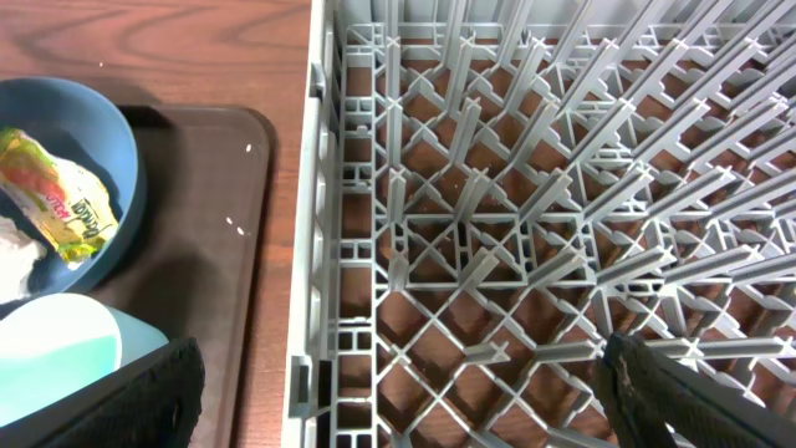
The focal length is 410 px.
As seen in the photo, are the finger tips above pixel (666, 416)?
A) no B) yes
B
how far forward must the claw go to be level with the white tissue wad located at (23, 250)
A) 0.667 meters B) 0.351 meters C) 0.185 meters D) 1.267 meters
C
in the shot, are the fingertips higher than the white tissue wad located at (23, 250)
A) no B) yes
A
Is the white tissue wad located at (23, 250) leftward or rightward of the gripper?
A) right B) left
B
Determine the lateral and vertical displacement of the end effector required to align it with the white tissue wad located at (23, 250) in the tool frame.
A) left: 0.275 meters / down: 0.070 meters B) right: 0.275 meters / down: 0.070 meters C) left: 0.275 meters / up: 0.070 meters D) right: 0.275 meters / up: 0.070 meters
A
